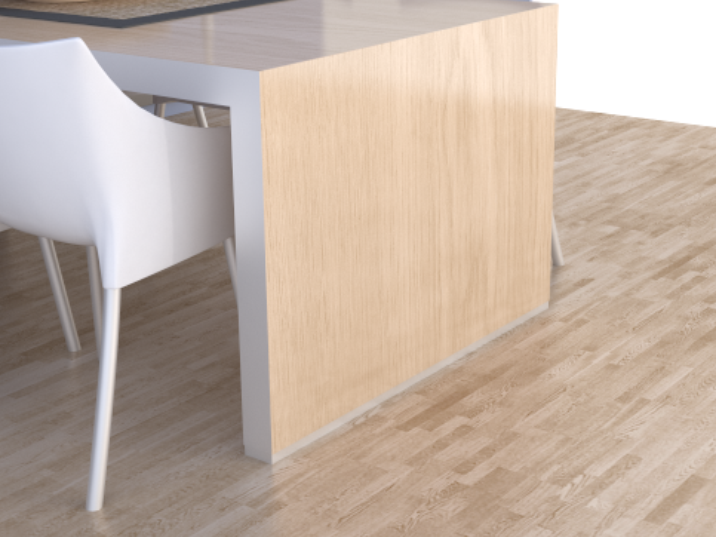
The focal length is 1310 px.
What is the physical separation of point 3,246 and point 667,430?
6.47ft

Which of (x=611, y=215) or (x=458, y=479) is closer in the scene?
(x=458, y=479)

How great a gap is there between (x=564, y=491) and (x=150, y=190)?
877mm

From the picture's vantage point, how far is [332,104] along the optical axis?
2333 millimetres

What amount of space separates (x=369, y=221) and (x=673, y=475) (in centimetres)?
71

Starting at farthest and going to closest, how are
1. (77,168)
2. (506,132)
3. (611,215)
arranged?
(611,215)
(506,132)
(77,168)

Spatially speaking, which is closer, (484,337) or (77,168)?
(77,168)

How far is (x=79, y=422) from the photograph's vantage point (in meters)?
2.56

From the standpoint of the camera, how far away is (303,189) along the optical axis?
231 cm

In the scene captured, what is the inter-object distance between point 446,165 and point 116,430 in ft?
2.76

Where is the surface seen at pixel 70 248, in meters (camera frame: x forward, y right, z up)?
(3.62, -0.80, 0.06)

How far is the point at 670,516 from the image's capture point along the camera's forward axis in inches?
86.8

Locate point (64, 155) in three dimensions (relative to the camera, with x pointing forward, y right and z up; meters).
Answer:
(2.15, -0.49, 0.19)

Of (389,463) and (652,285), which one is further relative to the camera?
(652,285)

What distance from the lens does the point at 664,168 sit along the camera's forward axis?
438 cm

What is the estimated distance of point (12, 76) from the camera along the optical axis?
2109 millimetres

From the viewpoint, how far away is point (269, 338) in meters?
2.31

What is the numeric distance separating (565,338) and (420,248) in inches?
19.6

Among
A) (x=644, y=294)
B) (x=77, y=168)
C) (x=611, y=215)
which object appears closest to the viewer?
(x=77, y=168)

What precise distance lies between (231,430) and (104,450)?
347 millimetres

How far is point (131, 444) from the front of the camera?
2.47 meters

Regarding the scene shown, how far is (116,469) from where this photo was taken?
7.79ft

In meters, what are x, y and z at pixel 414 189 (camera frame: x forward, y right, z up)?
(2.59, 0.11, 0.16)
